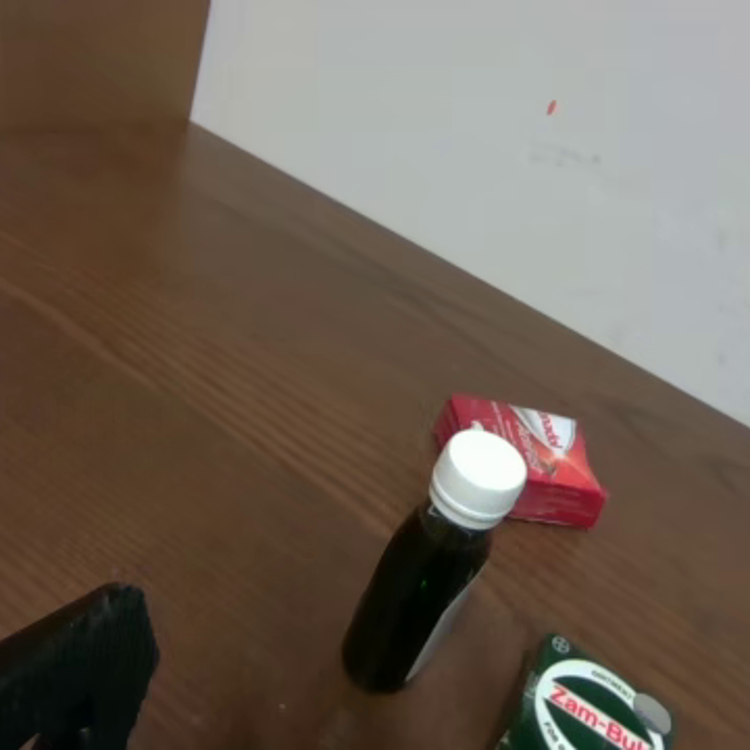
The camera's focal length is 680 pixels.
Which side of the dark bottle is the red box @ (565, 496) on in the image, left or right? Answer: right
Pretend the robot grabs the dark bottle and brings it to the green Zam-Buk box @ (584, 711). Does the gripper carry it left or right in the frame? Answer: right
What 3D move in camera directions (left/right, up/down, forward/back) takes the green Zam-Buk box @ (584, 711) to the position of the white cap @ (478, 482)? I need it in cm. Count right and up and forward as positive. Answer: -4.3, 9.7, -4.6
